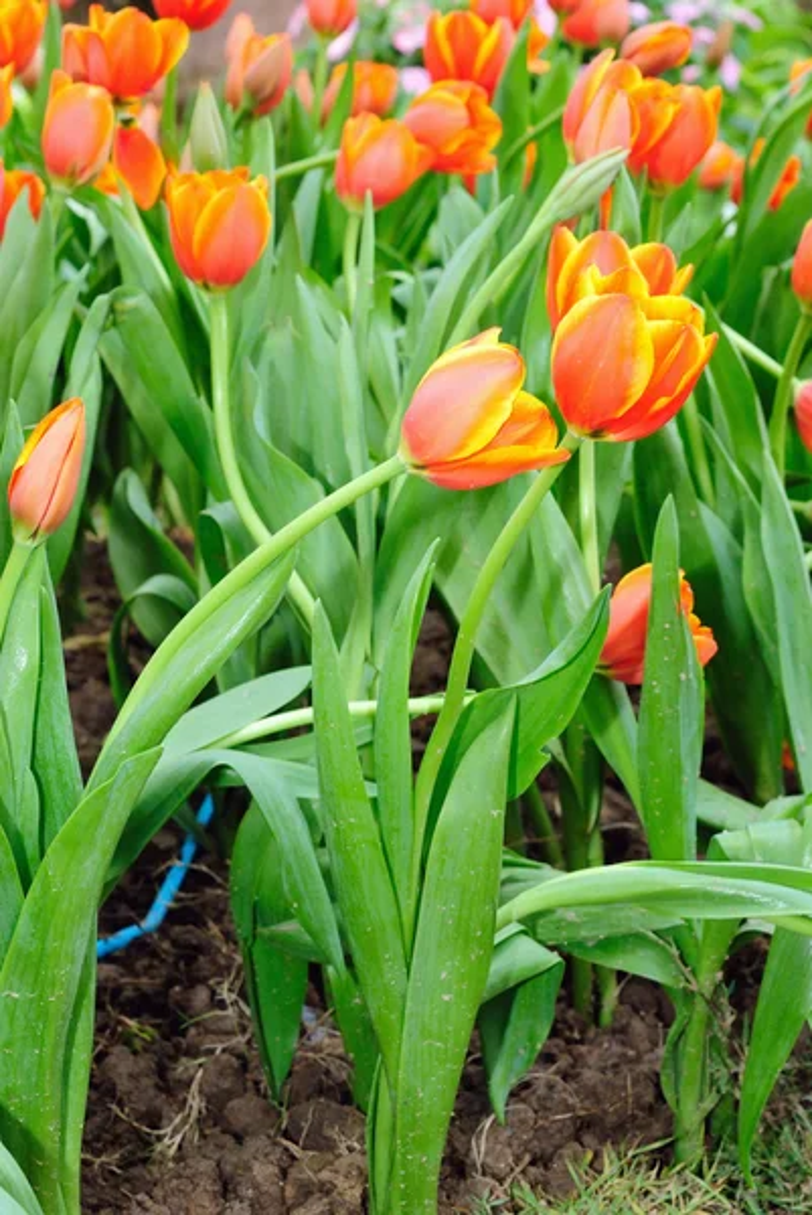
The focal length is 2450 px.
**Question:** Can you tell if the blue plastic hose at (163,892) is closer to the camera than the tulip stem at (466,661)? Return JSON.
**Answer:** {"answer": false}

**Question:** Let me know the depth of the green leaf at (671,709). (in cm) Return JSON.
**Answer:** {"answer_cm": 133.4}

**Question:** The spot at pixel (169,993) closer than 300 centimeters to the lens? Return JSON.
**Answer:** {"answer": true}

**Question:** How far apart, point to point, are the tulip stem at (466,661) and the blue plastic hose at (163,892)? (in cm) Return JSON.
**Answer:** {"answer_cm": 54.8}

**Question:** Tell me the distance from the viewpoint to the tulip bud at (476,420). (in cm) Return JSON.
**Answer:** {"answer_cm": 119.2}

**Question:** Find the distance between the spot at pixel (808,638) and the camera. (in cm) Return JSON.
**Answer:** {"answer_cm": 144.8}

